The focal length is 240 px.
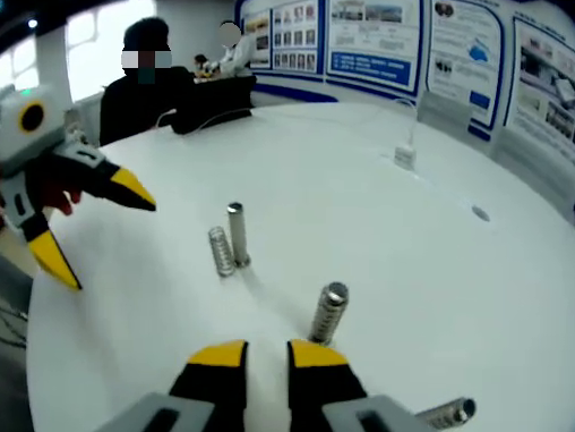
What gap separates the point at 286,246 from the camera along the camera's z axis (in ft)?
0.728

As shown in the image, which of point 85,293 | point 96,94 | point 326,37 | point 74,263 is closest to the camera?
point 85,293

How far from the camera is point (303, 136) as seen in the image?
489 millimetres

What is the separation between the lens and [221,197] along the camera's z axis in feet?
0.935

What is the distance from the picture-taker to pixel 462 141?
135.5 centimetres

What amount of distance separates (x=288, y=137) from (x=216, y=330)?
412mm

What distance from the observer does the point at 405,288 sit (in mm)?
185

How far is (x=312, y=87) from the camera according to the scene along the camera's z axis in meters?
2.791

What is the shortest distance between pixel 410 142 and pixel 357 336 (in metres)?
0.365

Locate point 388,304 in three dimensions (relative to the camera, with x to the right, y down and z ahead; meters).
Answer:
(0.084, 0.070, 0.173)

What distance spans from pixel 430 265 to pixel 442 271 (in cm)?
1.5

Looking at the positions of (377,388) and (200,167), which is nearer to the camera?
(377,388)

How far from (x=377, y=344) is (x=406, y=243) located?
125mm

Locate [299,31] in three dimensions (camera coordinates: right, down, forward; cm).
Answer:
(21.5, -246.9, 247.9)

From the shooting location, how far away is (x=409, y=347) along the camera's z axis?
0.461 feet

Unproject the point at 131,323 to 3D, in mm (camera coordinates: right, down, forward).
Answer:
(-119, 82, 141)

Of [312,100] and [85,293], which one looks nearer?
[85,293]

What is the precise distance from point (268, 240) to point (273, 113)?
1.799ft

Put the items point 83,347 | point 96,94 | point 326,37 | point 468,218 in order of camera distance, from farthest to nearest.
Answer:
point 96,94
point 326,37
point 468,218
point 83,347

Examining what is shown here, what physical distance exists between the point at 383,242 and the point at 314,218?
7.9cm

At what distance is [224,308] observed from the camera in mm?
163

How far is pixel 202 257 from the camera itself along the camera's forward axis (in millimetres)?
204

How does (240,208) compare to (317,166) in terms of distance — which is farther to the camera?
(317,166)
